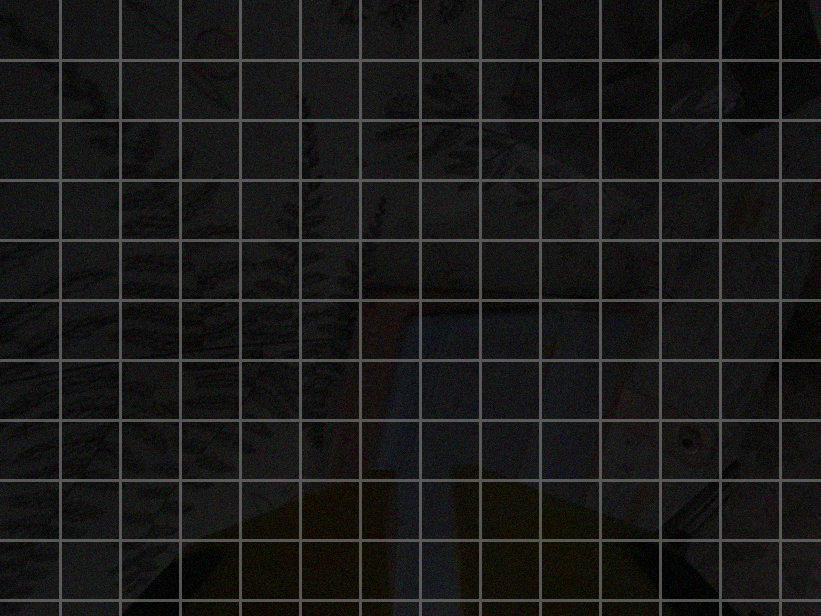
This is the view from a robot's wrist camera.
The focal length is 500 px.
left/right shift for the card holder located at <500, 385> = 0.023 metres right.
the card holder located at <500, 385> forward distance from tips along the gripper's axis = 0.053 metres.
